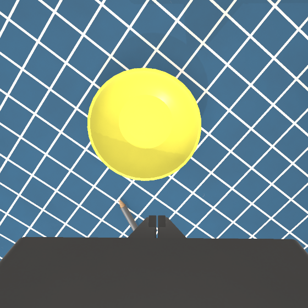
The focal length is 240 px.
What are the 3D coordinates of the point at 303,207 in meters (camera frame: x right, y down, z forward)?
(0.205, 0.074, 0.328)

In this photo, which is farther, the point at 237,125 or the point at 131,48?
the point at 237,125

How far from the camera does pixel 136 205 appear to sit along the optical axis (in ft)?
1.08

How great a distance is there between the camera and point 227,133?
29.9 cm

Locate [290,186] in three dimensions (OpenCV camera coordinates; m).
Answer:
(0.182, 0.044, 0.319)

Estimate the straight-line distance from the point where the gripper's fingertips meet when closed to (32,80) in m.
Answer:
0.23

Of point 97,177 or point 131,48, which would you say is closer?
point 131,48

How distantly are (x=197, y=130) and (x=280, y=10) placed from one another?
0.16 m

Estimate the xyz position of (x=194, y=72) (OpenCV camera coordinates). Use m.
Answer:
(0.047, -0.095, 0.278)

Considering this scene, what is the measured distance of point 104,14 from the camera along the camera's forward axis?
0.856 feet

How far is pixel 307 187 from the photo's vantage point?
31.9 centimetres

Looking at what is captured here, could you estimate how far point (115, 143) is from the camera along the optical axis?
0.956 feet

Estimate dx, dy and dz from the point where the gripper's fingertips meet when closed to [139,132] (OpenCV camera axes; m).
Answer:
(-0.020, -0.075, 0.120)

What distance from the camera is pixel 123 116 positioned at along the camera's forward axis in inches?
11.42

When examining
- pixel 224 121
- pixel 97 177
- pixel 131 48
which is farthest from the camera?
pixel 97 177

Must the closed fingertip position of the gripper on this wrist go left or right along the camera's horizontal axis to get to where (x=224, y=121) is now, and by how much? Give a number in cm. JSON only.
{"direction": "right", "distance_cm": 8.5}

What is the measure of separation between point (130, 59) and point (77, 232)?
0.25m

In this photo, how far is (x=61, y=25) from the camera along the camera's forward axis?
0.27 meters

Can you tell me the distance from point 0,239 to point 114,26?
1.096 ft

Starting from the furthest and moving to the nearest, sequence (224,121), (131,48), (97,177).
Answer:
(97,177) → (224,121) → (131,48)

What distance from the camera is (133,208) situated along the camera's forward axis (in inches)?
13.09

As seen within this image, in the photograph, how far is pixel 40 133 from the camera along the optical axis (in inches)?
11.89

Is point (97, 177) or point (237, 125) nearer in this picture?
point (237, 125)

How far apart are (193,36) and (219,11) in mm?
35

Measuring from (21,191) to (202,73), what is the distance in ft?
0.93

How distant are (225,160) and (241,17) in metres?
0.16
